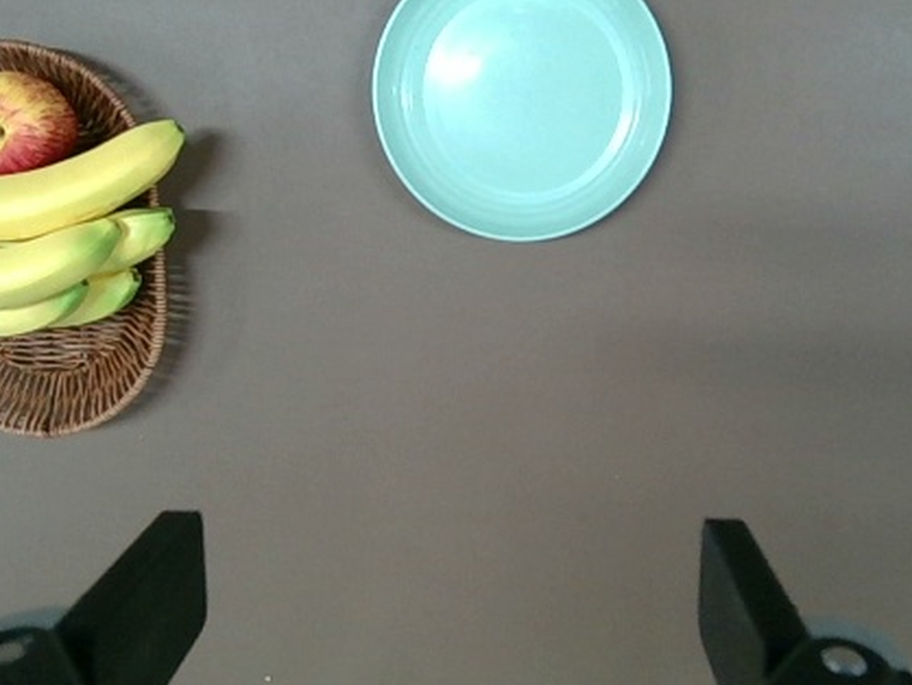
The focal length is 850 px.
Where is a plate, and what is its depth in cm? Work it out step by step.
Position in the image: (522, 68)
Opposite edges: (374, 90), (670, 90)
Size in the image = 670 - 374 = 296 px
True size ≈ 19.7 cm
Depth = focal length × true size / size in the image = 850 × 19.7 / 296 = 56.6 cm
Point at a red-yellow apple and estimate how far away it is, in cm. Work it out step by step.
Position in the image: (7, 123)
Opposite edges: (3, 73), (16, 170)
Size in the image = √((16 - 3)² + (170 - 73)²) = 98 px
True size ≈ 6.2 cm
Depth = focal length × true size / size in the image = 850 × 6.2 / 98 = 53.8 cm
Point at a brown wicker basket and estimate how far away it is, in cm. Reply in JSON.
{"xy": [51, 380], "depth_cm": 62.0}
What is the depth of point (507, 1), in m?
0.565
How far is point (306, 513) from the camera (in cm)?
64.0
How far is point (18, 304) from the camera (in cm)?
52.5
